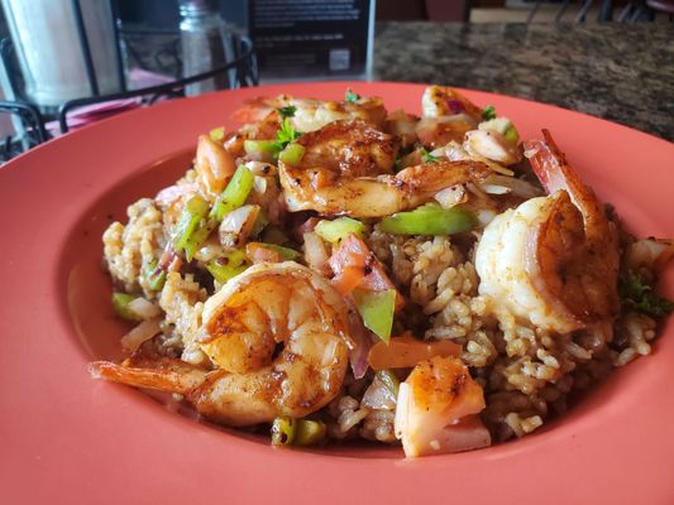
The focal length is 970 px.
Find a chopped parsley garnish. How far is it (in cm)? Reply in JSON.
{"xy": [643, 296], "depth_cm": 29.5}
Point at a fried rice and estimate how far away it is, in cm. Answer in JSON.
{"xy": [428, 311], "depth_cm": 28.6}
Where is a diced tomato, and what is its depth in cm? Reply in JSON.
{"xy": [440, 409], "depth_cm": 25.1}
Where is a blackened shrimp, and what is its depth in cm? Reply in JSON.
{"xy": [259, 350], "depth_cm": 26.1}
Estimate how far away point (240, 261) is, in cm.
29.9
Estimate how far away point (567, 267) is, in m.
0.272
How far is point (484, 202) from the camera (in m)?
0.296
